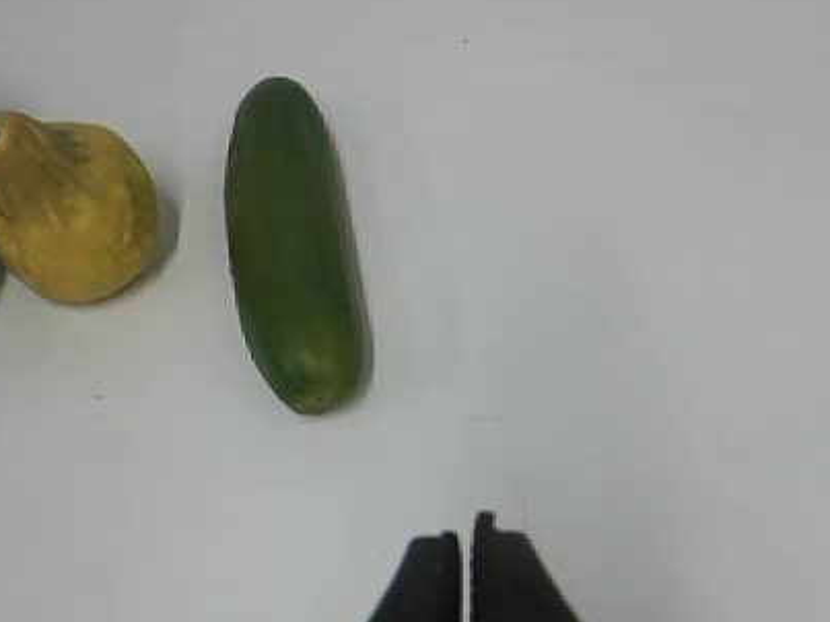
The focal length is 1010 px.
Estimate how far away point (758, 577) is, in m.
0.35
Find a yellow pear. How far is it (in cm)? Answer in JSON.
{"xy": [68, 194], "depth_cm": 37.9}
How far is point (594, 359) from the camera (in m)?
0.40
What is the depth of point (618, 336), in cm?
41.0
